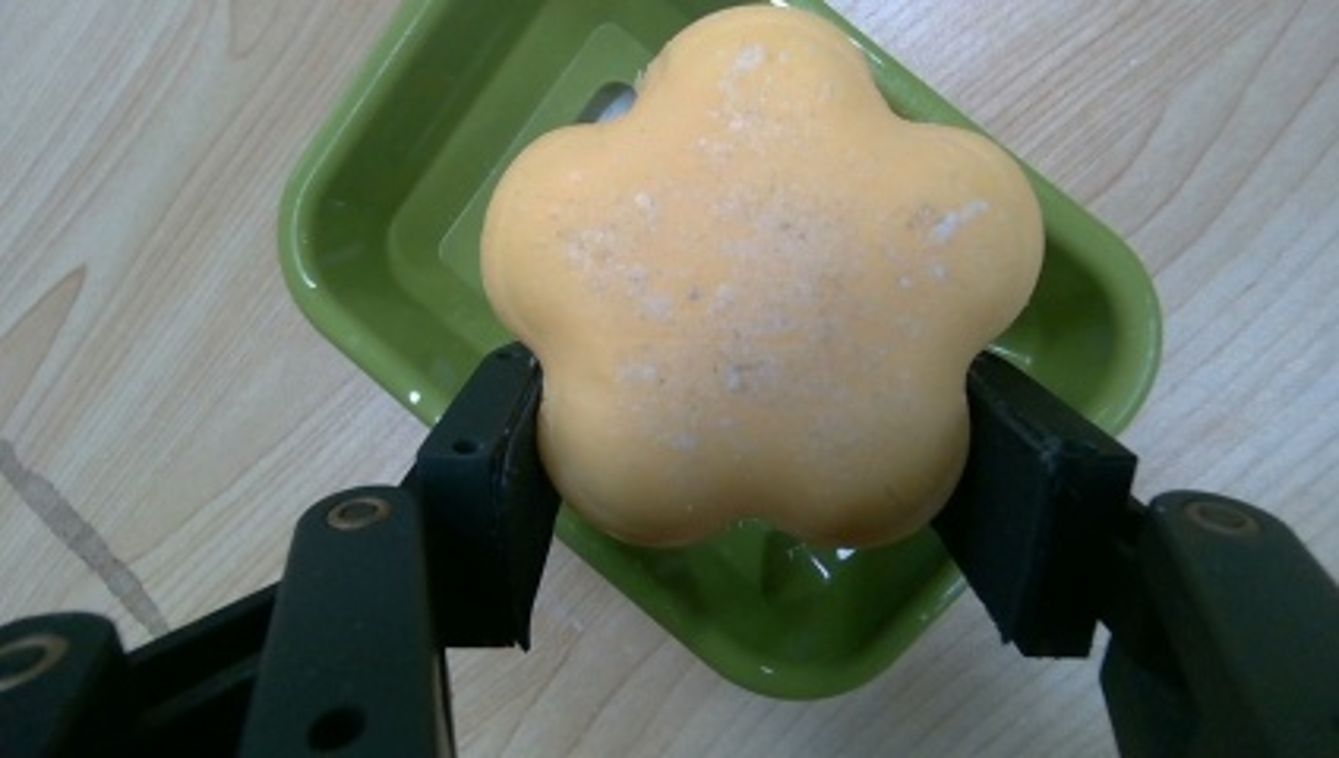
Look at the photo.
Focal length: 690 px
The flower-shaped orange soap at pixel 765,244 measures 6 centimeters across.
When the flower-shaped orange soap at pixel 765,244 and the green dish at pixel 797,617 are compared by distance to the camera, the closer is the flower-shaped orange soap.
